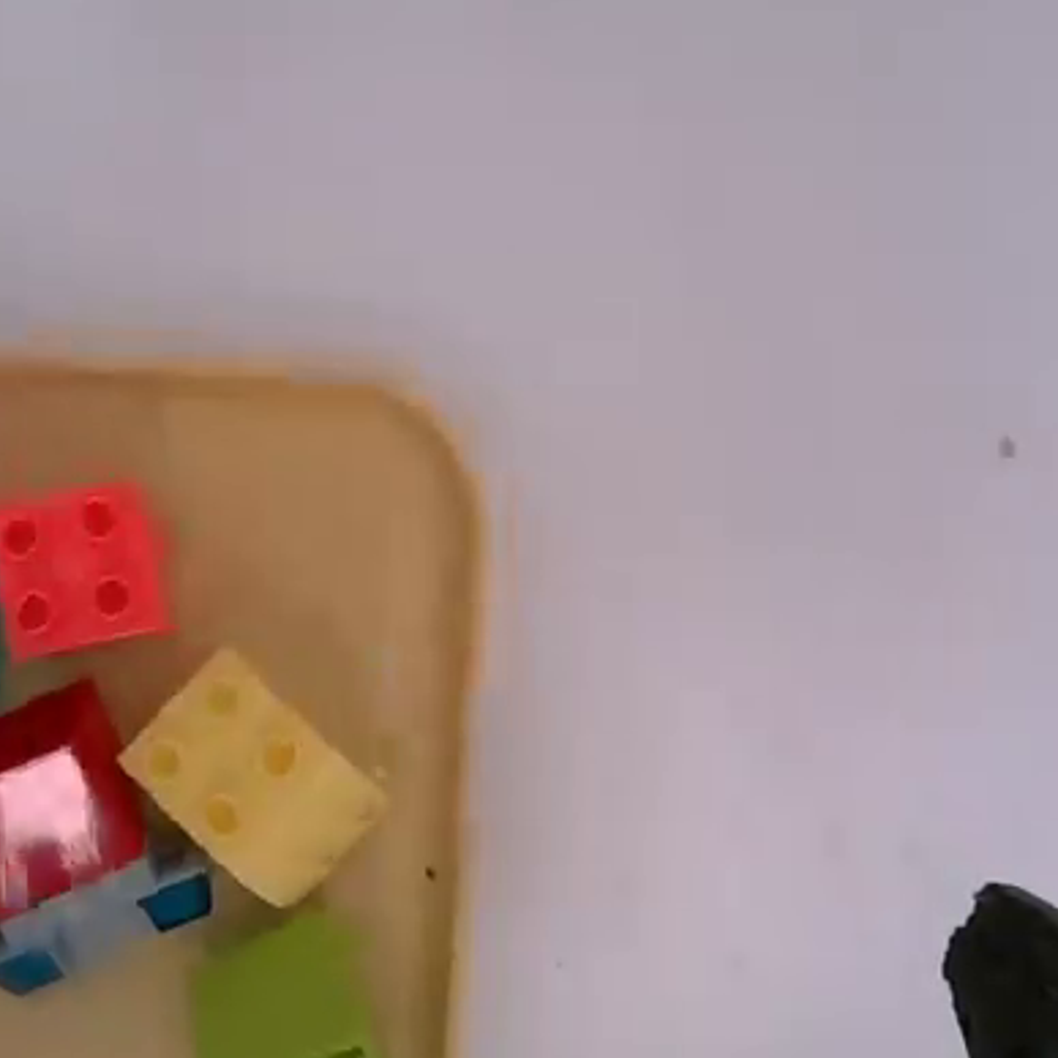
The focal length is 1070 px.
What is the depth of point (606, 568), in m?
0.24
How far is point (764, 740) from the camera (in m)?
0.23
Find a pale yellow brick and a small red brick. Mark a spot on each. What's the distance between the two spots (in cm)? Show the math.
Pale yellow brick: pixel (254, 775), depth ≈ 21.5 cm
Small red brick: pixel (77, 571), depth ≈ 22.0 cm
Gap in the image plane ≈ 5.6 cm
Depth gap = 22.0 - 21.5 = 0.5 cm
Distance = sqrt(gap in the image plane^2 + depth gap^2) = sqrt(5.6^2 + 0.5^2) = 5.6 cm
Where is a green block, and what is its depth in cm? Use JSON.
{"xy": [290, 1029], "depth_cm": 20.3}
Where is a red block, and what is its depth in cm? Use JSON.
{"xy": [36, 800], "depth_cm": 20.9}
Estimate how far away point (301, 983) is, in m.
0.21
